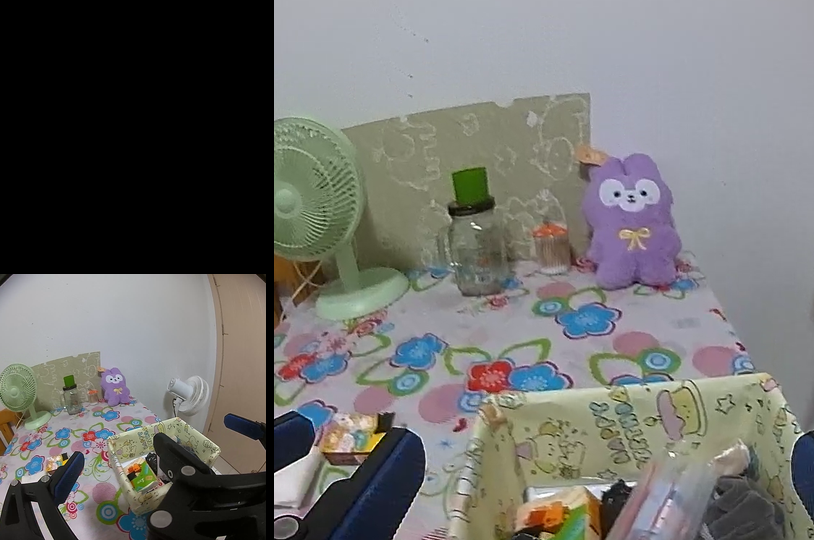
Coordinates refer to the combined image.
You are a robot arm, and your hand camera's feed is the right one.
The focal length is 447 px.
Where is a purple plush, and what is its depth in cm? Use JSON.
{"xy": [630, 223], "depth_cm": 63.3}
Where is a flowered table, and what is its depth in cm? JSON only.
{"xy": [611, 346], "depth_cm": 51.2}
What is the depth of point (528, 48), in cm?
62.0
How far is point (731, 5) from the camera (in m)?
0.594
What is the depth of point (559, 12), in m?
0.595
